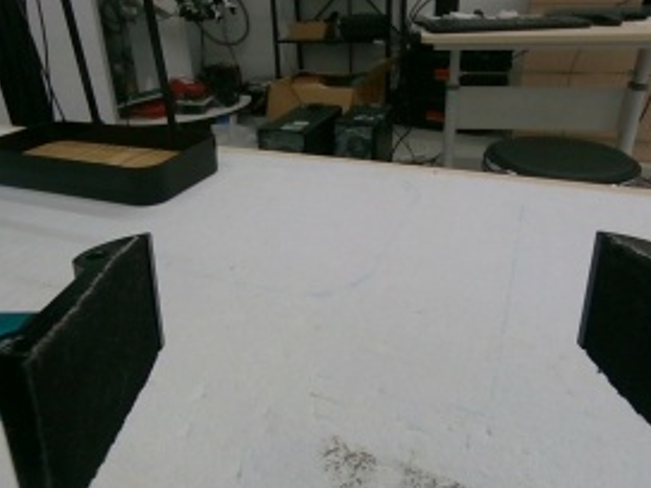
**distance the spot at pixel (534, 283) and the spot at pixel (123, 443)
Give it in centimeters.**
Roughly 20.6 centimeters in a straight line.

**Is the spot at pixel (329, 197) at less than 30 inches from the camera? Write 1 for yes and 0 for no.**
1

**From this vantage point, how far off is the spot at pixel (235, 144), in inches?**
The camera is 108.2 inches from the spot at pixel (235, 144).

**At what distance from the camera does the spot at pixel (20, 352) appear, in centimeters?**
The spot at pixel (20, 352) sits about 6.0 centimeters away.

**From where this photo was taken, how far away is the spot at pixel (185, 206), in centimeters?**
Its depth is about 37.5 centimeters.

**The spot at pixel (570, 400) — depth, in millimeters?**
The spot at pixel (570, 400) sits about 197 millimeters away.

